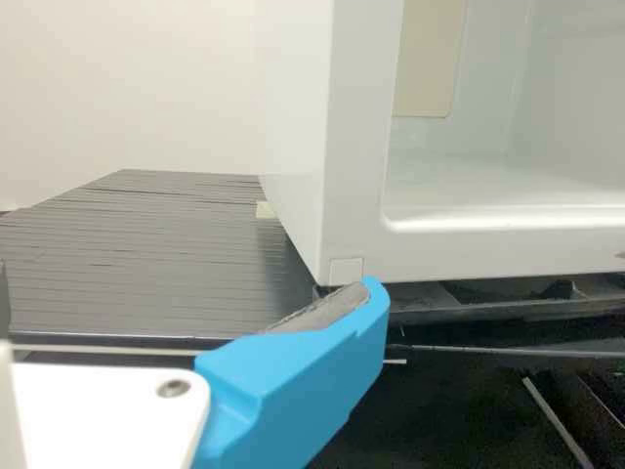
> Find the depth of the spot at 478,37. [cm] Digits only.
44.1
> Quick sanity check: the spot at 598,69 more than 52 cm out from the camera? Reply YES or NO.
NO
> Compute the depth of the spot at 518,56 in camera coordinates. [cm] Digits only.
44.8
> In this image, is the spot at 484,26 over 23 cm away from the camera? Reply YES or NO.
YES
